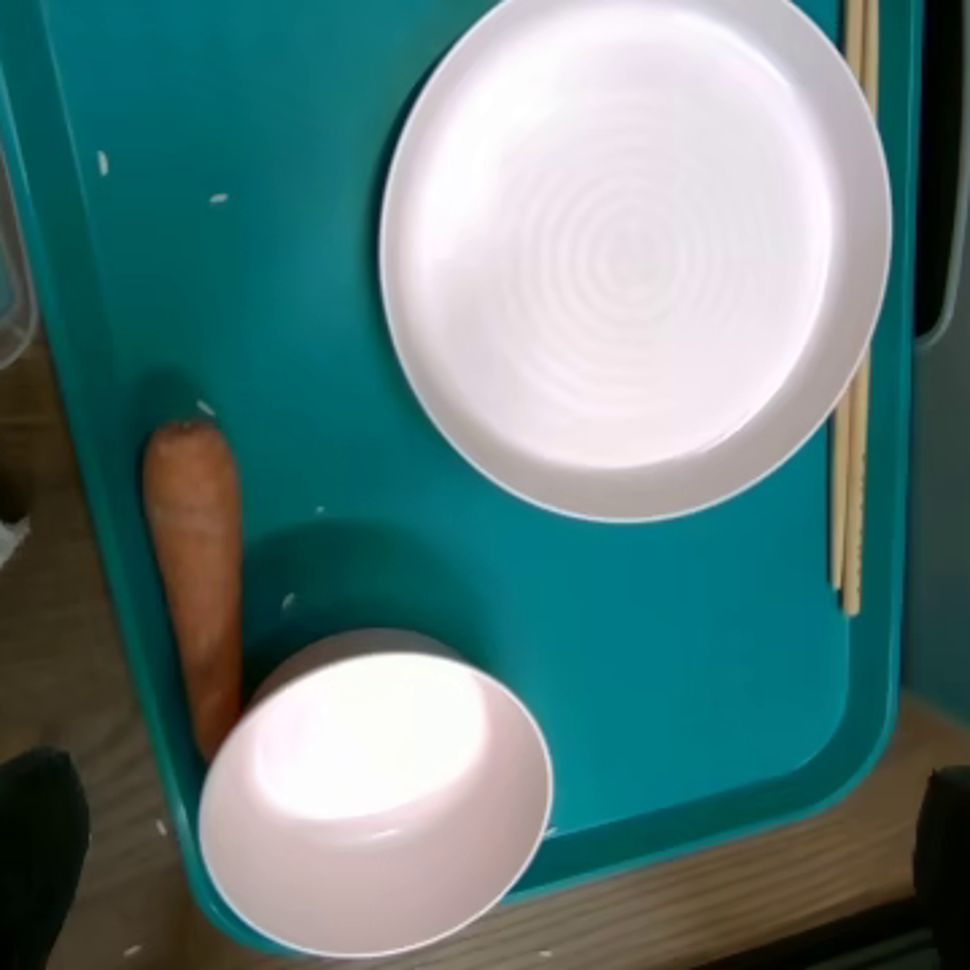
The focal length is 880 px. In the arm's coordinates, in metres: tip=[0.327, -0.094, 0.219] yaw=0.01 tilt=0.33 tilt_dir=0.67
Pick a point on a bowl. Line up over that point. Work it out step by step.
Bowl: pixel (378, 793)
Where the gripper would land: (332, 424)
Error right in the picture: about 0.011 m
Error up in the picture: about -0.143 m
Picture right, in the arm's axes = (cos(yaw), sin(yaw)) = (cos(0.01), sin(0.01)) = (1.000, 0.010)
Picture up, in the arm's axes = (-sin(yaw), cos(yaw)) = (-0.010, 1.000)
Move = error right * picture right + error up * picture up = 0.011 * (1.000, 0.010) + (-0.143) * (-0.010, 1.000) = (0.012, -0.143) m
Target = tip + move = (0.327, -0.094) + (0.012, -0.143) = (0.339, -0.237) m
Distance to move = sqrt(0.012^2 + (-0.143)^2) = 0.144 m
Already lined up (within 0.02 m)? 0.144 >= 0.02, so no
